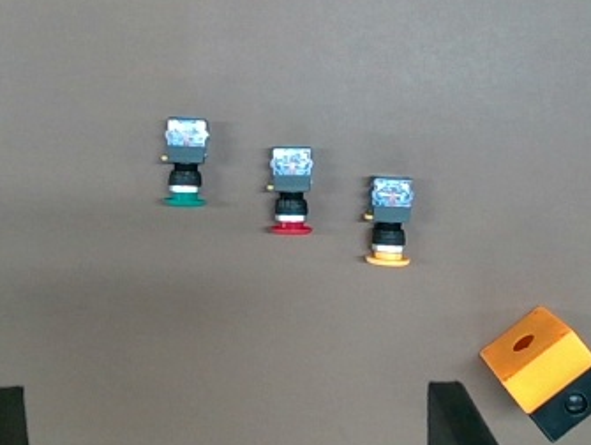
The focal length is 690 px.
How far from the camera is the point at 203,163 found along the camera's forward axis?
59.9cm

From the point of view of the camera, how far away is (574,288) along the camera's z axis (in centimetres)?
63.4

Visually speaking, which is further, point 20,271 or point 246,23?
point 20,271

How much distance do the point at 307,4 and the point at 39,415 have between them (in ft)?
1.505

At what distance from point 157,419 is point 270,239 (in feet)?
0.665

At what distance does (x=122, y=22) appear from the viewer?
23.47 inches

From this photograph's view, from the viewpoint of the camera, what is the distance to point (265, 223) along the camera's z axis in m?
0.627

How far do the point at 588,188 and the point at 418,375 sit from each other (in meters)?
0.228

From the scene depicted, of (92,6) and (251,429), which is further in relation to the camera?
(251,429)

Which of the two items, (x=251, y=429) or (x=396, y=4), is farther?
(x=251, y=429)

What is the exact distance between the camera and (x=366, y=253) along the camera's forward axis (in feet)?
2.070

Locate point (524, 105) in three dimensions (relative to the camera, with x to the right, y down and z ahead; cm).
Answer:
(20.4, -10.5, 60.6)

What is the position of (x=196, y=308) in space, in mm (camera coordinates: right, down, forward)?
(-92, 78, 641)

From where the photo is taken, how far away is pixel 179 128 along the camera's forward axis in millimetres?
588

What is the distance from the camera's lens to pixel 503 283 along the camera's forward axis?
0.634 metres

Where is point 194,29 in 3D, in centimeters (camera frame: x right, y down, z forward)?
(-9.1, -17.4, 59.7)

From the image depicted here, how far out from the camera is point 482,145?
2.010 ft

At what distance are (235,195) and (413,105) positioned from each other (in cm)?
18.0

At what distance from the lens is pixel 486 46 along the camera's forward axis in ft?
1.960

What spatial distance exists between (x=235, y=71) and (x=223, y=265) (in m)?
0.178

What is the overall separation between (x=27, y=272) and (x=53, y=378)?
4.08 inches
